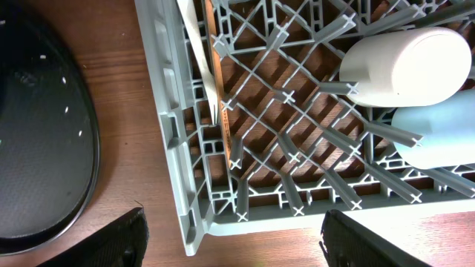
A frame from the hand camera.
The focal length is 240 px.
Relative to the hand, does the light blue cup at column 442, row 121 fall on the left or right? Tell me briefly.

Right.

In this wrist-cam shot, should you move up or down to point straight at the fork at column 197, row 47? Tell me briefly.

Up, in the image.

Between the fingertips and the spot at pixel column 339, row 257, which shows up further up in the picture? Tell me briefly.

In the picture, the fingertips appear further up.

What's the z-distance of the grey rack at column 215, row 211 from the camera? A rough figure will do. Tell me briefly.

Approximately 31cm.

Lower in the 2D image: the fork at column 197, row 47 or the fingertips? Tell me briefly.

In the 2D image, the fingertips appear lower than the fork at column 197, row 47.

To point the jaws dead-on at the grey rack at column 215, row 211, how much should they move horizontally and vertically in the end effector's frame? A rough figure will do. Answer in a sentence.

You'd move 3cm to the left and 15cm down.

